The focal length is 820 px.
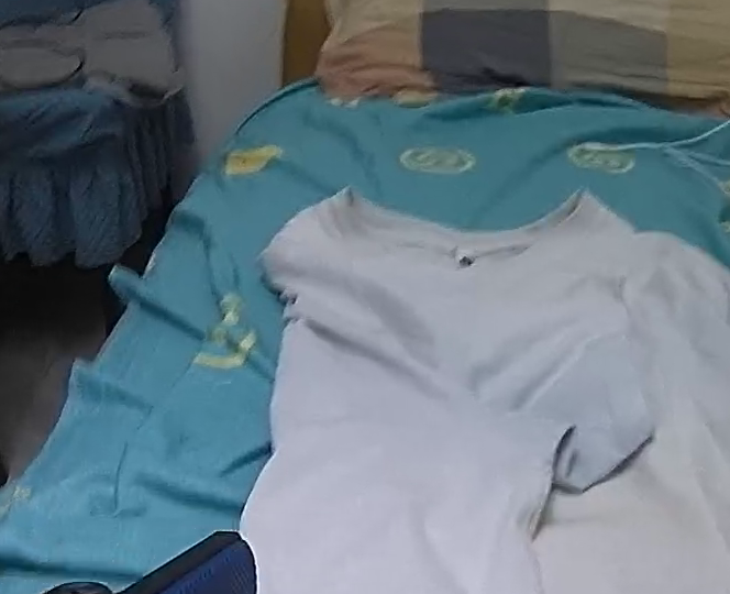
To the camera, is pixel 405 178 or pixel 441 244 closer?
pixel 441 244

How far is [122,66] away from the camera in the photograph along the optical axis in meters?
1.090

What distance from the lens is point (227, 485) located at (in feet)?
1.323

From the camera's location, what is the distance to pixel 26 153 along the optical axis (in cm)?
102.3

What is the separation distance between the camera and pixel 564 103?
3.248 feet

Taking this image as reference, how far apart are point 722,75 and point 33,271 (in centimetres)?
123.6

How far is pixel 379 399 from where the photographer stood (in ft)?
1.462

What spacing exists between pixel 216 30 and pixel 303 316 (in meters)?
1.004

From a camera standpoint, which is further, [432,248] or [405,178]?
[405,178]

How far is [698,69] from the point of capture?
1044 millimetres

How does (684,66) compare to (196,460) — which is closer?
(196,460)

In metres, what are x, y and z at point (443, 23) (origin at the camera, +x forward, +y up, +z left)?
(1.051, 0.365, -0.095)

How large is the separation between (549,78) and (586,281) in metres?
0.532

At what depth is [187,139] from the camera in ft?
4.586

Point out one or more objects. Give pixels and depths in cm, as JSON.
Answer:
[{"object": "checked pillow", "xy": [544, 18], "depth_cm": 104.5}, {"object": "teal bed sheet", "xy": [161, 372], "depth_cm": 51.4}, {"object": "pale blue T-shirt", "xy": [426, 372], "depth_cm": 46.1}]

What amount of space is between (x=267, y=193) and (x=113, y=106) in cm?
38.3

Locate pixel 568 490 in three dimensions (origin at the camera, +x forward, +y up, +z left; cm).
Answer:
(40.0, -9.8, -10.2)

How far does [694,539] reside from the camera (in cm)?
36.1
